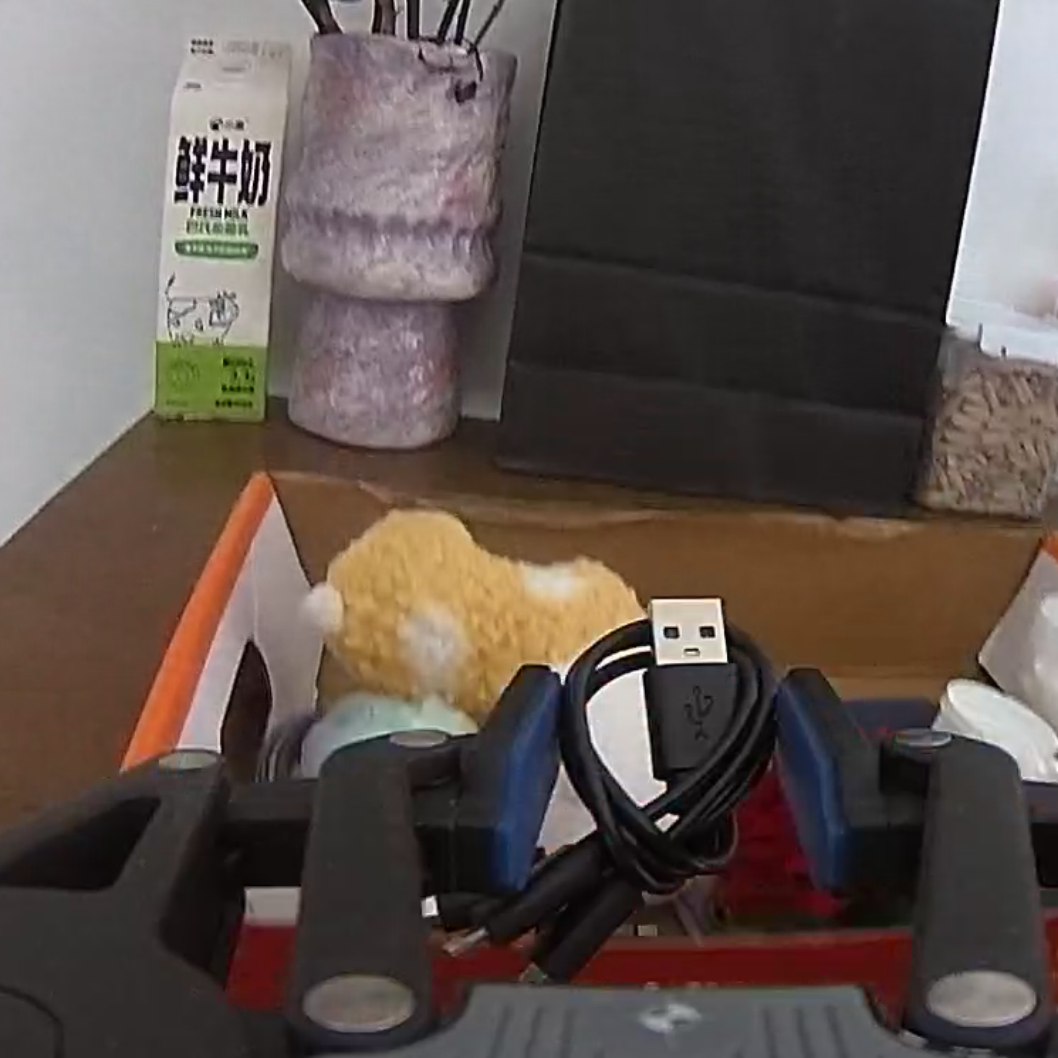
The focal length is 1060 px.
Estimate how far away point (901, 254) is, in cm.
60.1
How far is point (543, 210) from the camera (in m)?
0.581
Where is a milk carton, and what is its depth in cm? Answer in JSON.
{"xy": [215, 236], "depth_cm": 57.9}
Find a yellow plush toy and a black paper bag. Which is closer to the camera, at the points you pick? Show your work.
Yellow plush toy: pixel (470, 612), depth ≈ 28.9 cm
Black paper bag: pixel (751, 236), depth ≈ 59.7 cm
Compare the depths: 28.9 < 59.7
Closer: yellow plush toy
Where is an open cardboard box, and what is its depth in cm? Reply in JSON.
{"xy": [822, 570], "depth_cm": 41.7}
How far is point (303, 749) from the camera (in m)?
0.269
